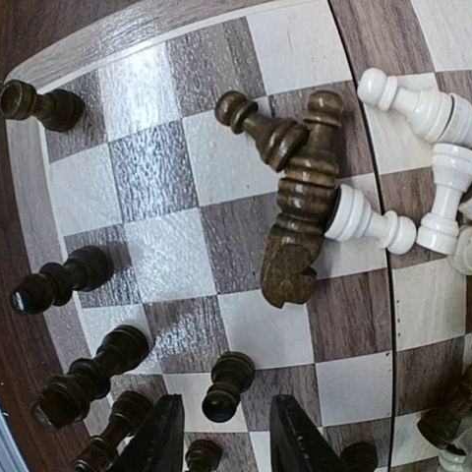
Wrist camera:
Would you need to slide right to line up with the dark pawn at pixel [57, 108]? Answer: No
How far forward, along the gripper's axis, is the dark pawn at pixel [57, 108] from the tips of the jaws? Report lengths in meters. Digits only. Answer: 0.05
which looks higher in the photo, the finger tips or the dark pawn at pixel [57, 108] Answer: The dark pawn at pixel [57, 108]
